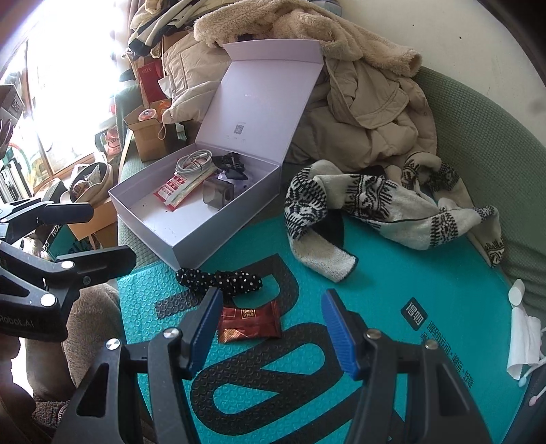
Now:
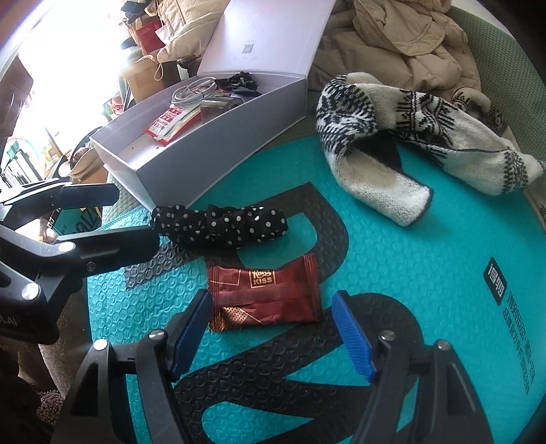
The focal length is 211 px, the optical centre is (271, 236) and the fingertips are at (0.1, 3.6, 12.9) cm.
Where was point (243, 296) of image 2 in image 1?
[237, 323]
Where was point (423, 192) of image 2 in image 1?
[351, 260]
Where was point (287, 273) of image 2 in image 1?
[262, 310]
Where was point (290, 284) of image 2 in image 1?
[264, 316]
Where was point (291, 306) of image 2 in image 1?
[264, 328]
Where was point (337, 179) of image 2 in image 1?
[293, 254]
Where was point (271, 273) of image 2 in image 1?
[253, 310]
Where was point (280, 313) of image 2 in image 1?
[258, 331]
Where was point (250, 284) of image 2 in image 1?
[241, 316]
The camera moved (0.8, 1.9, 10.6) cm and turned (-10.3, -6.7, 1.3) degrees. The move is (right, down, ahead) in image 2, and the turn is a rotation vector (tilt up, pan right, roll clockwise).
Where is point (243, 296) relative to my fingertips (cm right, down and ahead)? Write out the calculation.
Match in image 1: (237, 323)
Lens distortion: too large to triangulate
Depth ≈ 12.1 cm
Right of the camera ≈ -1.7 cm
Down from the camera ≈ 3.6 cm
Offset = (right, down, depth) - fingertips = (-1.7, 3.6, 12.1) - (0.1, 3.6, 12.9) = (-1.8, 0.0, -0.8) cm
Between the fingers? yes
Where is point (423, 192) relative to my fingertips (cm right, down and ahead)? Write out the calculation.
Match in image 1: (351, 260)
Lens distortion: too large to triangulate
Depth ≈ 13.5 cm
Right of the camera ≈ 12.3 cm
Down from the camera ≈ -3.5 cm
Offset = (right, down, depth) - fingertips = (12.3, -3.5, 13.5) - (0.1, 3.6, 12.9) = (12.2, -7.1, 0.6) cm
Between the fingers? no
